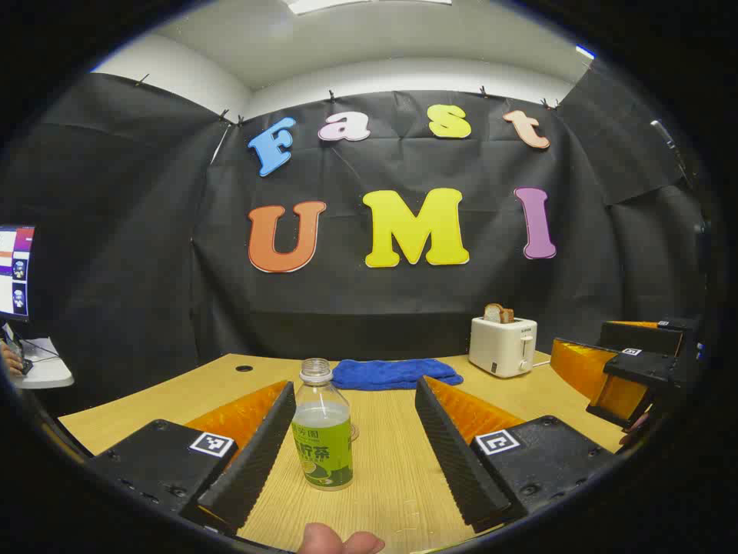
Query: Camera-to-point x=172, y=185 range in millimeters? Leave out the unit.
Result: 694
Query: Of the two, point x=247, y=418 and point x=503, y=374, which is closest to the camera?
Result: point x=247, y=418
Query: As seen in the photo, which lies farther from the camera: point x=194, y=405 or point x=364, y=445?
Result: point x=194, y=405
